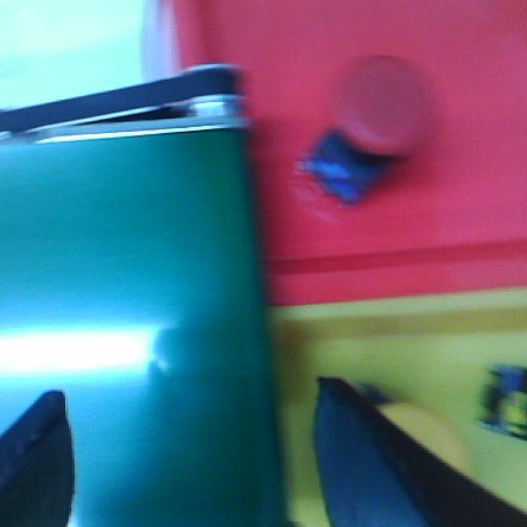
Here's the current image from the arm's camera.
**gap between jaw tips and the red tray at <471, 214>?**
224 mm

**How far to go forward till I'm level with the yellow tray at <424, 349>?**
151 mm

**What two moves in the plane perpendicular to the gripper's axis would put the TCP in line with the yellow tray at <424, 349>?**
right by 108 mm, down by 62 mm

